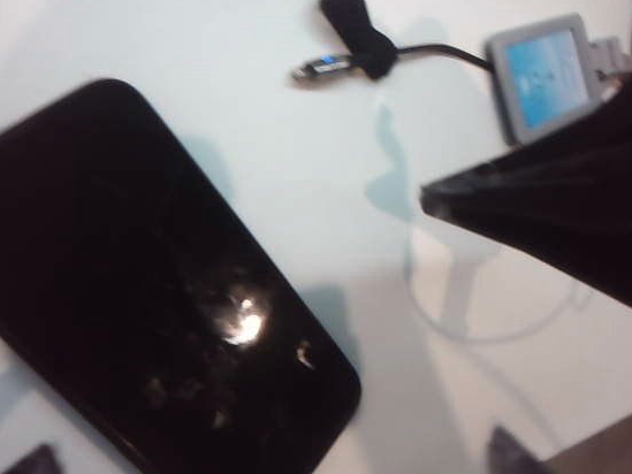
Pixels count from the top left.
[INFO] the spot at [23, 412] vs the spot at [333, 463] farther: the spot at [333, 463]
[INFO] farther one between the spot at [588, 234] and the spot at [455, 86]: the spot at [455, 86]
[INFO] viewer distance to the spot at [204, 400]: 181 millimeters
[INFO] the spot at [23, 412] / the spot at [436, 186] distance: 151 millimeters
[INFO] distance camera to the spot at [426, 224]: 266 millimeters
